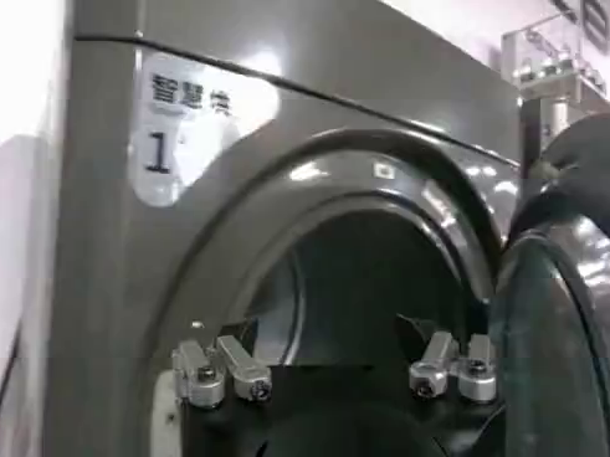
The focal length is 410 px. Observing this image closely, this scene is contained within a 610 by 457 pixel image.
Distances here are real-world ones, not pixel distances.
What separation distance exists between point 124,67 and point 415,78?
1.135 ft

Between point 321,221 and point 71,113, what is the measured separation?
251 millimetres

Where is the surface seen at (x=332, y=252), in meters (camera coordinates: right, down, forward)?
(0.032, 0.028, 0.480)

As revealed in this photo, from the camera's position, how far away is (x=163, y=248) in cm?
33.2

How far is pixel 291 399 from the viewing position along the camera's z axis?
5.64 inches

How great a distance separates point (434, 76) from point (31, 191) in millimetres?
479

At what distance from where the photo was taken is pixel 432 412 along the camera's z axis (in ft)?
0.452

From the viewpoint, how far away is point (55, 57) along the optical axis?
0.345 metres

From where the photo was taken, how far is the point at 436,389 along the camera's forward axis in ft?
0.474

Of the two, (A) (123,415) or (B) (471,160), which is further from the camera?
(B) (471,160)

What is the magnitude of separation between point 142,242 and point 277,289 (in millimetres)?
156

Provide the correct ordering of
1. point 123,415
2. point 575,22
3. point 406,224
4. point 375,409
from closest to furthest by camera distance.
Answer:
point 375,409 → point 123,415 → point 406,224 → point 575,22

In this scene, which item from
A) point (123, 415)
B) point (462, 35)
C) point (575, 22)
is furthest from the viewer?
point (575, 22)

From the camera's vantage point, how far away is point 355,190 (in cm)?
47.4

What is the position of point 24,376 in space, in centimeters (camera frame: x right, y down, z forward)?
(-21.6, 11.4, 31.6)

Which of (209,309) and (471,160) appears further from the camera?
(471,160)

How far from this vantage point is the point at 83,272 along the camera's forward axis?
31.5 centimetres

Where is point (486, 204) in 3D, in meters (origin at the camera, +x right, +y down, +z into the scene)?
(0.271, -0.036, 0.606)

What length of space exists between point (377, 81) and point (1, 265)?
408 millimetres

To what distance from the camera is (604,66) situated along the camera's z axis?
3524 mm

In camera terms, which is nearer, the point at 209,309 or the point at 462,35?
the point at 209,309

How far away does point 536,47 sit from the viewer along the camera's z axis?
2228 mm

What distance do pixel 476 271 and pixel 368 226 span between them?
21.5 centimetres
